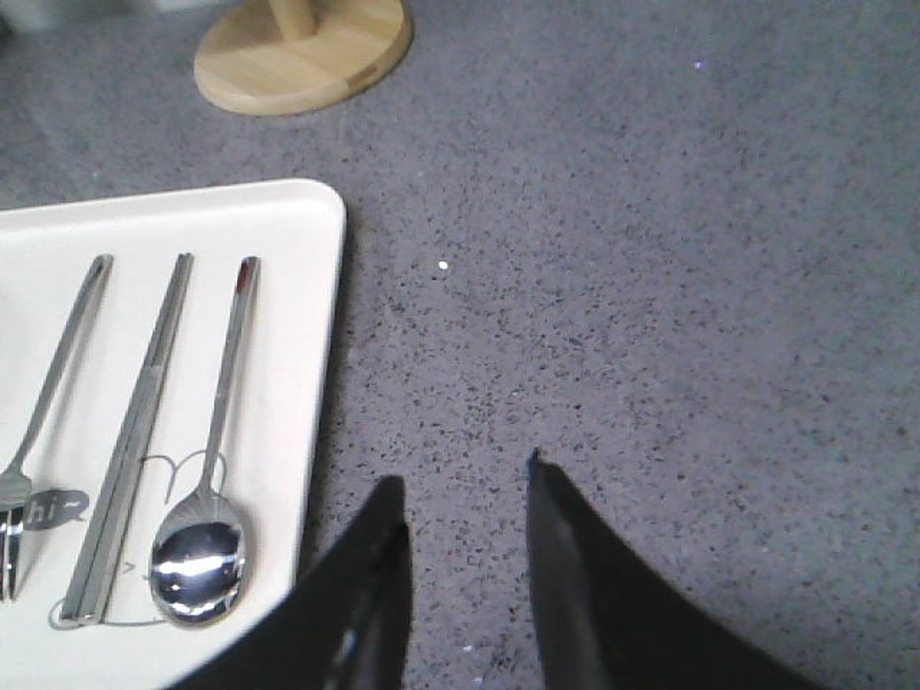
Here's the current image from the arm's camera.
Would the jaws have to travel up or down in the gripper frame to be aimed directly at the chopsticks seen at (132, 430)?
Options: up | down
down
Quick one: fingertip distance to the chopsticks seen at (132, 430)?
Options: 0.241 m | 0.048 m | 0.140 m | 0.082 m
0.241 m
